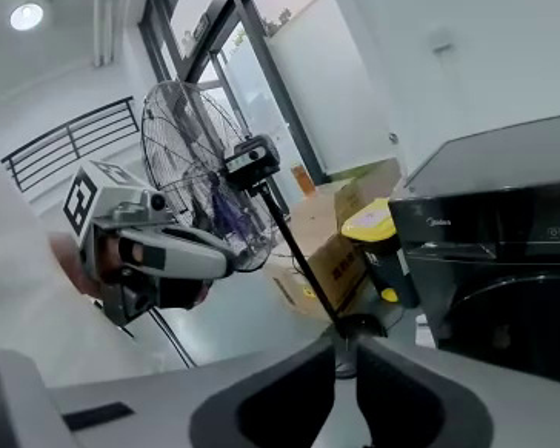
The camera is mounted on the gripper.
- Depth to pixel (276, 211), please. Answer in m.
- approximately 0.96 m
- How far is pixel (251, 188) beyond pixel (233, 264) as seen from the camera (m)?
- approximately 0.72 m
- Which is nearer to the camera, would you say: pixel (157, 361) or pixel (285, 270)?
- pixel (285, 270)
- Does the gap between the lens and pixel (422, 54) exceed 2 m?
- no
